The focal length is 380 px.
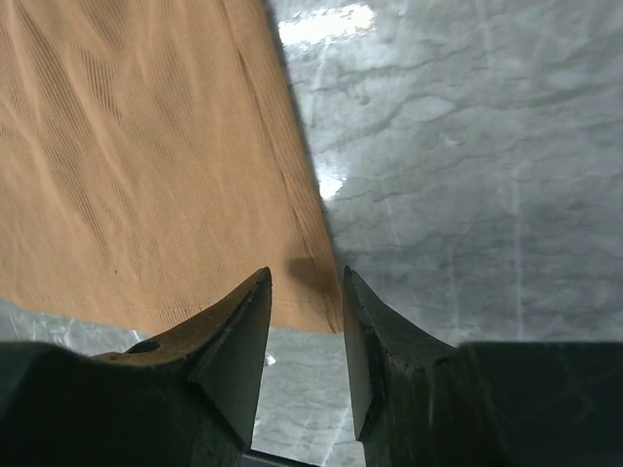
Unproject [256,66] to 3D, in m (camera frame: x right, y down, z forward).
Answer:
(-0.023, -0.061, 0.141)

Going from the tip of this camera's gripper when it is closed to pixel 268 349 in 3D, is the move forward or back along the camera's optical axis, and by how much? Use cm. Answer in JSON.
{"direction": "forward", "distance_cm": 4.5}

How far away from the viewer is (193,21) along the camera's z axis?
0.143 meters

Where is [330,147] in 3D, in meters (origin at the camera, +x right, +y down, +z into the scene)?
(0.004, -0.031, 0.143)

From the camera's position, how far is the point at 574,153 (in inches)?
4.59

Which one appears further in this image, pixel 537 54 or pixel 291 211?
pixel 291 211

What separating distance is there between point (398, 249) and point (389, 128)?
46mm

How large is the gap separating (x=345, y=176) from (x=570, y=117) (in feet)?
0.243

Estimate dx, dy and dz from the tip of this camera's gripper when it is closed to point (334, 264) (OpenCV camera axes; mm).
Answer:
(12, -5, 11)

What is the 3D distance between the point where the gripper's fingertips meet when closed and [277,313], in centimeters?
3.4

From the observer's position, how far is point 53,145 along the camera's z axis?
19.3cm

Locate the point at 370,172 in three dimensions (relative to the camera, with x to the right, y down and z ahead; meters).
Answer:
(0.019, -0.022, 0.141)

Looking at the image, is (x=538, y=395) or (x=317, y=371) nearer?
(x=538, y=395)

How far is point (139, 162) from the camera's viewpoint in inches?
6.97

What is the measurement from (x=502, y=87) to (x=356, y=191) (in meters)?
0.059

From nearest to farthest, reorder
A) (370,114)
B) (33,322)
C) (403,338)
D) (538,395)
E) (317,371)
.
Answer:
1. (538,395)
2. (403,338)
3. (370,114)
4. (317,371)
5. (33,322)

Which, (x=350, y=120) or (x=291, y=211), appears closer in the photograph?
(x=350, y=120)

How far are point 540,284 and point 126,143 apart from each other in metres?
0.183

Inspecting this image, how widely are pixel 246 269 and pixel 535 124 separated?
0.129 meters

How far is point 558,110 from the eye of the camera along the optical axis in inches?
4.48

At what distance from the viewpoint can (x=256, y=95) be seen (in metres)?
0.145

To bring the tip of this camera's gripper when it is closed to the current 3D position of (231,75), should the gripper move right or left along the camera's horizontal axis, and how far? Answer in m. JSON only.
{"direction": "left", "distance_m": 0.028}

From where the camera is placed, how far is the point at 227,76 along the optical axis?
5.76 inches

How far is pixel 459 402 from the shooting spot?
3.5 centimetres

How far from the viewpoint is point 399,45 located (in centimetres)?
12.2

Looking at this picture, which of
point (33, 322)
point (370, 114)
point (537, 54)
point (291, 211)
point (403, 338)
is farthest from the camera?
point (33, 322)

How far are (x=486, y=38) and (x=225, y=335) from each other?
11.1 cm
